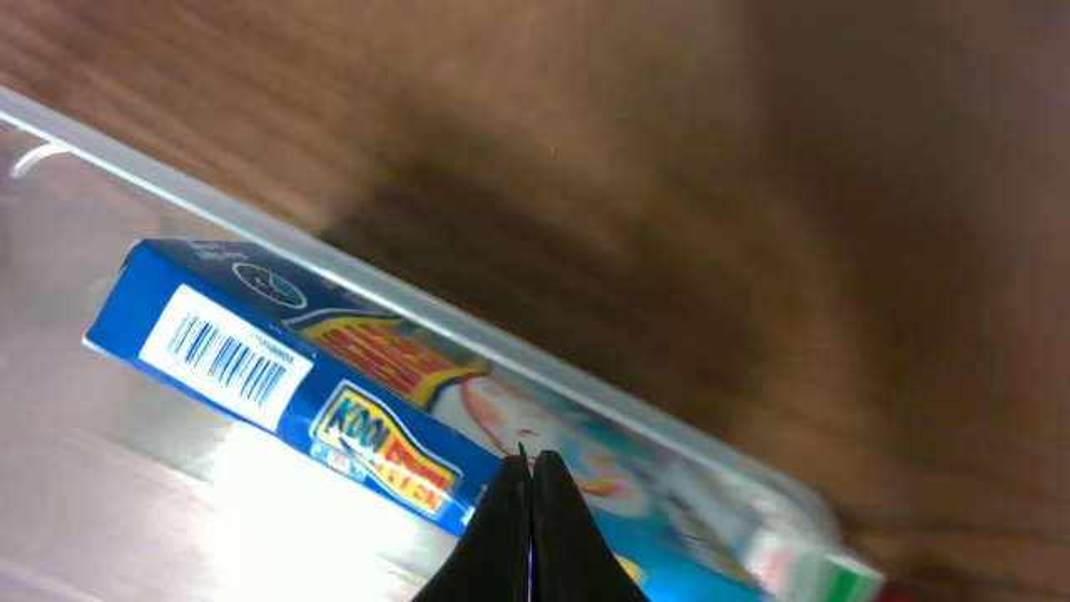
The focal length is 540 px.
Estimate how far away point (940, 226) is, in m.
0.241
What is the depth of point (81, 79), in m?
0.213
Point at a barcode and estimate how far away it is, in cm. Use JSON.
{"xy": [206, 345], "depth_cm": 12.5}
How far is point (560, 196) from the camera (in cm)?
22.9
